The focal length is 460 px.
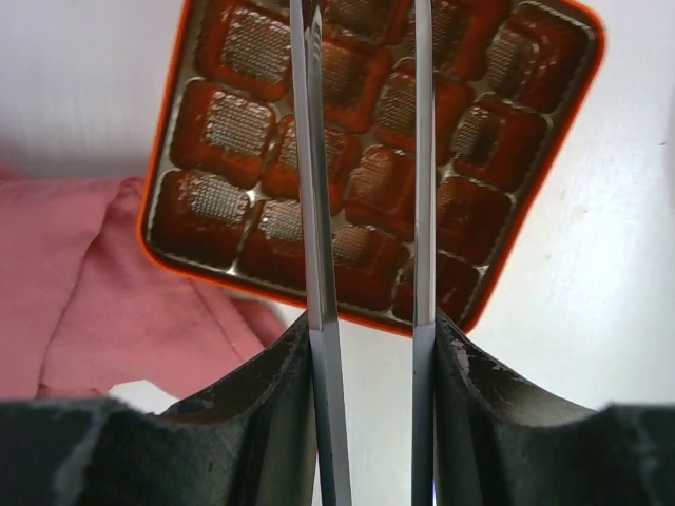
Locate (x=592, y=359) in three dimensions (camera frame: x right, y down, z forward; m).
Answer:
(0.195, 0.082, 0.331)

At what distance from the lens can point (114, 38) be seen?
0.246 meters

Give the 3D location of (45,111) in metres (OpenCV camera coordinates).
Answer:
(-0.154, -0.076, 0.257)

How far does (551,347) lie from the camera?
325 mm

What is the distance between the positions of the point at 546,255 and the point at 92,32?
0.973ft

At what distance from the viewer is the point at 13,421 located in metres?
0.036

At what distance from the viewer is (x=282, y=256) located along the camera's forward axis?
0.825ft

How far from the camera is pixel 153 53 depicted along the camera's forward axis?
0.249 meters

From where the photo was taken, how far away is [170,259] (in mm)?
230

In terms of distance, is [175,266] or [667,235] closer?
[175,266]

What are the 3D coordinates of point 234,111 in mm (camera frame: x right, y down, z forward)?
(-49, -69, 226)

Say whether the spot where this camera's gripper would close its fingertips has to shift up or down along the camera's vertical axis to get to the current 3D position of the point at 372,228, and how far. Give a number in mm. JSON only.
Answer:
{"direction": "up", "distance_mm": 32}

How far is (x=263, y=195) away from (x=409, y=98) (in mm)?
95

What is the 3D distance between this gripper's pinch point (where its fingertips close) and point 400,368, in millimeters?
189

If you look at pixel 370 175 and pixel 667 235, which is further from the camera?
pixel 667 235

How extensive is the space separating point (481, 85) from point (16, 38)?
23.3cm

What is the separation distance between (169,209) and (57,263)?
60 mm

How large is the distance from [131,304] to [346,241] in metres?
0.117

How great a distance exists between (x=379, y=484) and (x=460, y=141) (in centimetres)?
27.9

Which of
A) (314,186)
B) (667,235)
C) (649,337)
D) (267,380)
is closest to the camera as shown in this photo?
(267,380)

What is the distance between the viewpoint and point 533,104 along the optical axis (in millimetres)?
217

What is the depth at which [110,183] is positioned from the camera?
23.0 centimetres

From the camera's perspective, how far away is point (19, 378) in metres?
0.261

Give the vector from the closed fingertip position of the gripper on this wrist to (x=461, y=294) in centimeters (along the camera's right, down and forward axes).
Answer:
(5.7, 0.4, 10.2)

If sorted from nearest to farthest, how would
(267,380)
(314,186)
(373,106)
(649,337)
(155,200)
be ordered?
(267,380), (314,186), (155,200), (373,106), (649,337)

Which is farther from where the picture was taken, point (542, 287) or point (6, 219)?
point (542, 287)

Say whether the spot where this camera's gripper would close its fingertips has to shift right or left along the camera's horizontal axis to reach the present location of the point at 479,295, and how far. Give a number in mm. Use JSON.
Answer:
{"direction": "right", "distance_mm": 66}
